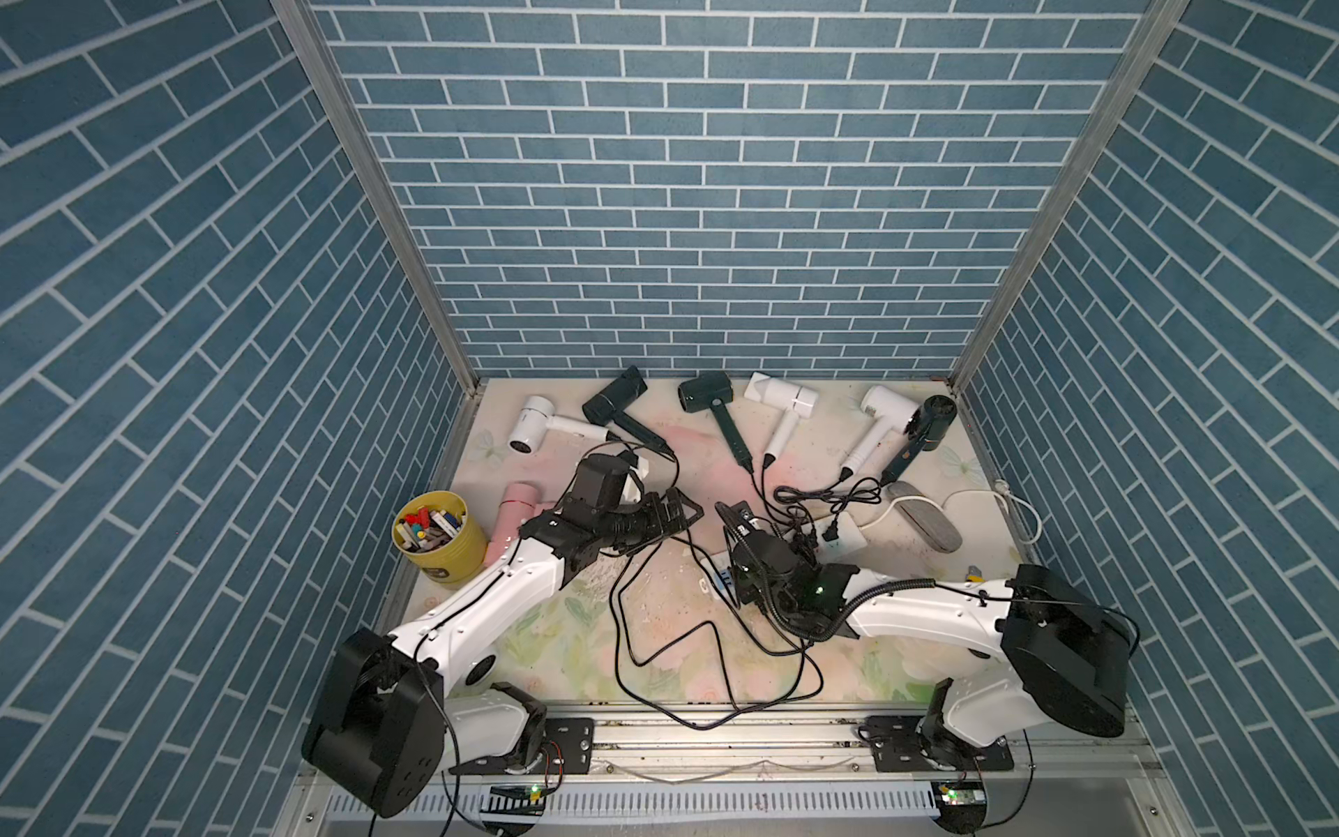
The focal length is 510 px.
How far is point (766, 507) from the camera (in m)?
1.009
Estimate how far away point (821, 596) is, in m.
0.620
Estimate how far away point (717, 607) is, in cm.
88.5
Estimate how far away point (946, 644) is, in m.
0.519
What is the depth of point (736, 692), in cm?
80.3
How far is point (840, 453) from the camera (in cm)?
110.6
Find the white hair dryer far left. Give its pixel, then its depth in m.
(533, 419), 1.093 m
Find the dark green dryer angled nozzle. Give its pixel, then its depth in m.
(609, 406), 1.114 m
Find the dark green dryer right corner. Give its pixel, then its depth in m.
(926, 427), 1.068 m
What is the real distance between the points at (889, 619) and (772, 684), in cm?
34.5
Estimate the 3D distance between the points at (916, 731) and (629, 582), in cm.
50.0
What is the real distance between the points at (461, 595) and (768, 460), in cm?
69.5
